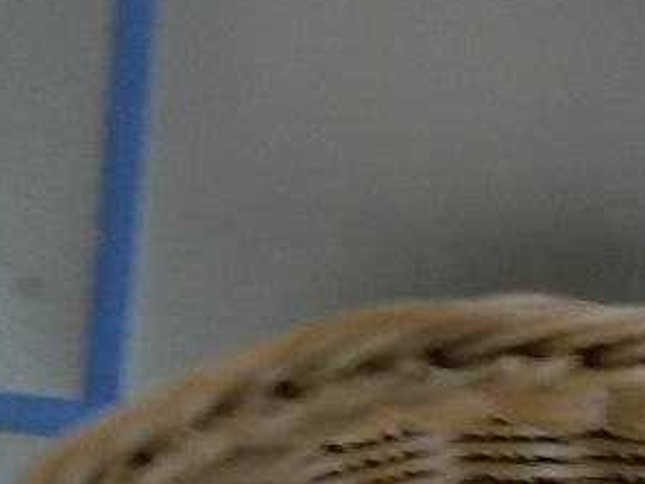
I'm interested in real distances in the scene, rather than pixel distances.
Euclidean the spot at pixel (391, 168)–the spot at pixel (432, 221): 1.6 centimeters
the spot at pixel (391, 168) depth estimate: 24.9 centimeters
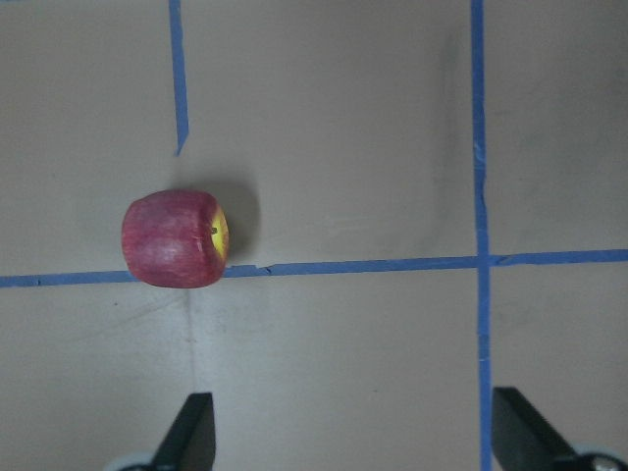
Euclidean the spot at pixel (337, 401)–the spot at pixel (262, 48): 30.3 centimeters
the spot at pixel (337, 401) depth estimate: 39.6 centimeters
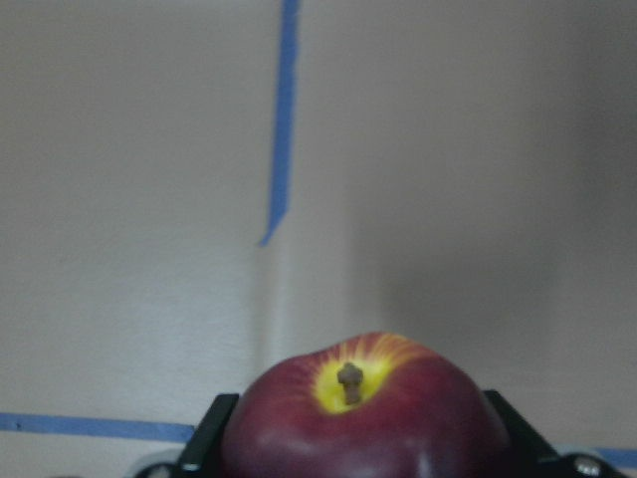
Euclidean the spot at pixel (187, 69)–the spot at pixel (391, 167): 11.6 centimeters
the spot at pixel (91, 165) depth estimate: 24.2 centimeters
